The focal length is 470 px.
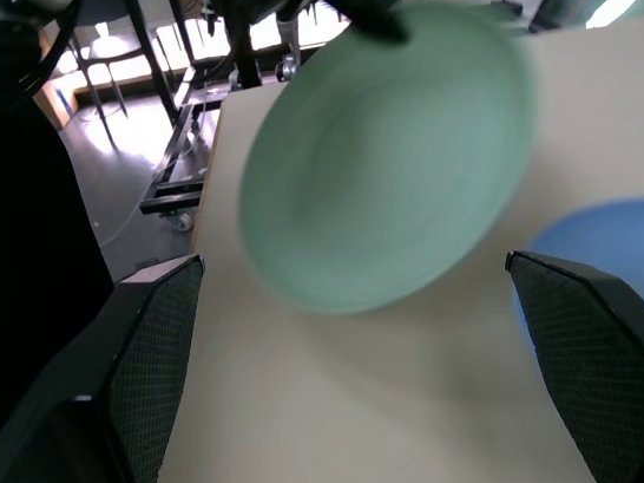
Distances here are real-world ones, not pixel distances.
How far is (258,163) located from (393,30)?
0.12 m

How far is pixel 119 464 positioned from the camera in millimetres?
63

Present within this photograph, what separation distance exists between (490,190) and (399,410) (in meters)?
0.12

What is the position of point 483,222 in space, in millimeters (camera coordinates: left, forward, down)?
(-75, 221, -9)

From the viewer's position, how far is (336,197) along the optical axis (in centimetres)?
29.2

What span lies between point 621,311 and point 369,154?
0.756 ft

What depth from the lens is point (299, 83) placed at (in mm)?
302

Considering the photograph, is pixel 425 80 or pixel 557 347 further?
pixel 425 80

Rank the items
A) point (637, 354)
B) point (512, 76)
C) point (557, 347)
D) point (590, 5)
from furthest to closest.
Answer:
point (590, 5) → point (512, 76) → point (557, 347) → point (637, 354)

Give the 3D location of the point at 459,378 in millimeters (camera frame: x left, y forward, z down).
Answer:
(-70, 241, 70)

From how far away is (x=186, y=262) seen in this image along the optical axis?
0.304ft

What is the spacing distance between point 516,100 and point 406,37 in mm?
79

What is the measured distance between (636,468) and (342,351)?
0.20 m

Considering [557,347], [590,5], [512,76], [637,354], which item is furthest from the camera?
[590,5]

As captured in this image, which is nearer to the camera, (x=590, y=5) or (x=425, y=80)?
(x=425, y=80)

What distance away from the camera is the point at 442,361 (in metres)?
0.25

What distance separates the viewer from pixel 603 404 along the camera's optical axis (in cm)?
7.3

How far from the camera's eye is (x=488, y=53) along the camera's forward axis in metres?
0.25

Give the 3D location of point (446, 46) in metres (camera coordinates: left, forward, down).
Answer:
(-0.071, 0.263, -0.110)

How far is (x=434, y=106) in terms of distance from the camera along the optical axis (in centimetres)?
27.3

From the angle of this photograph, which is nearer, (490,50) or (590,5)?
(490,50)

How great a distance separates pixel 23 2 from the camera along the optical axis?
28.9 cm

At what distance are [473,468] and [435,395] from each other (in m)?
0.04
